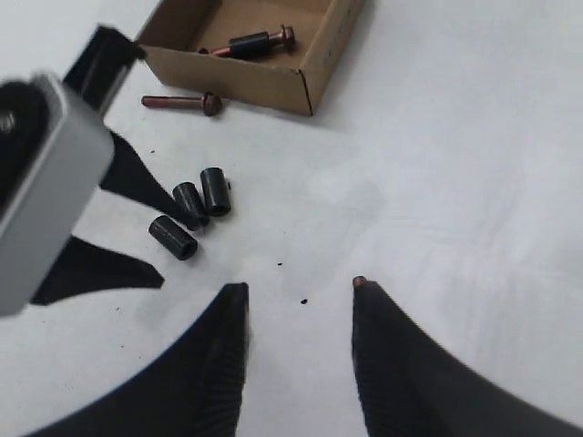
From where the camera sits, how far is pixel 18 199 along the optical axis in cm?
14.9

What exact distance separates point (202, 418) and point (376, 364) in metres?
0.03

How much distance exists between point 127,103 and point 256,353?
0.25 m

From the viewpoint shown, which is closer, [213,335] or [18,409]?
[213,335]

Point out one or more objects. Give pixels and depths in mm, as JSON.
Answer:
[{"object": "cardboard box", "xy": [301, 86], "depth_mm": 333}]

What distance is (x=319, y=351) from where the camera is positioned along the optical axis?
0.916ft

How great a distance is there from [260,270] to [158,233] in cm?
7.9

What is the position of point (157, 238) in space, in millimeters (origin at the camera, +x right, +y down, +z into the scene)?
(-100, 28, 322)

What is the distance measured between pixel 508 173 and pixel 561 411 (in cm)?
15.0

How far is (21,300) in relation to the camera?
16.7 centimetres

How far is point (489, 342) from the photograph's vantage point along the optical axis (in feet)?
0.87

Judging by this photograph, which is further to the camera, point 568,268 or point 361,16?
point 361,16

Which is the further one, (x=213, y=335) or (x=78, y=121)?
(x=78, y=121)

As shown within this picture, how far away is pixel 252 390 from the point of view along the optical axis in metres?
0.28

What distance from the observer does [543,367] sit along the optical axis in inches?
10.05

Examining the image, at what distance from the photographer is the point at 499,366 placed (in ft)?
0.85

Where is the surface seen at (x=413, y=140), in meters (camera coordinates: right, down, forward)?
(0.089, -0.044, 0.336)

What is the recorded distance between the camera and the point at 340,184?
0.33 m
